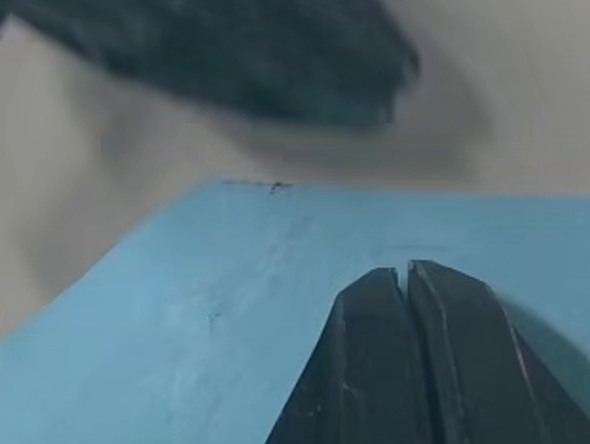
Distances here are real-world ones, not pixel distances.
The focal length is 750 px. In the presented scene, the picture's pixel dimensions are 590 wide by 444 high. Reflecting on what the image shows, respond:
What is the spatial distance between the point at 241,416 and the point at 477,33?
0.229 feet

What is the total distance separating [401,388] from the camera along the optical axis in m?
0.068

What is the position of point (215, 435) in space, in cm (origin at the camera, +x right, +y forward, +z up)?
(-1.1, 10.9, -3.1)

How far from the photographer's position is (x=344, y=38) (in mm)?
94

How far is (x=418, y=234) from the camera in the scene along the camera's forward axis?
0.351ft

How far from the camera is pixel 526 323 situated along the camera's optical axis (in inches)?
3.59

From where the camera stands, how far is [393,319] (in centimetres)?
7.7

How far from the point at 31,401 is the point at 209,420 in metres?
0.037

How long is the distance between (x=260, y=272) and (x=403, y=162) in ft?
0.092

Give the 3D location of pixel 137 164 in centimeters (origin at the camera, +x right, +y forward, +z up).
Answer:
(-3.1, 14.9, 1.1)

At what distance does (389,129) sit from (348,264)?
0.078 ft

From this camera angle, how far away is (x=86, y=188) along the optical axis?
15.5 centimetres

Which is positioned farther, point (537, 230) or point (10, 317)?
point (10, 317)

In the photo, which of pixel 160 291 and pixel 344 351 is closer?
pixel 344 351

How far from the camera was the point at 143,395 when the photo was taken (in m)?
0.117

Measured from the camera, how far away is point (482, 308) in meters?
0.076

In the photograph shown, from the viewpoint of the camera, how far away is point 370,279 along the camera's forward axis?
0.278ft

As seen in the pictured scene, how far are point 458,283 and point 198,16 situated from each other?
44mm

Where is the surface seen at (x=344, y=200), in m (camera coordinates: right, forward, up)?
(0.008, 0.116, 0.003)

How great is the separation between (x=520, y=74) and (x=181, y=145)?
65 millimetres

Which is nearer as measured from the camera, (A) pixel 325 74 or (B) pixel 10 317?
(A) pixel 325 74
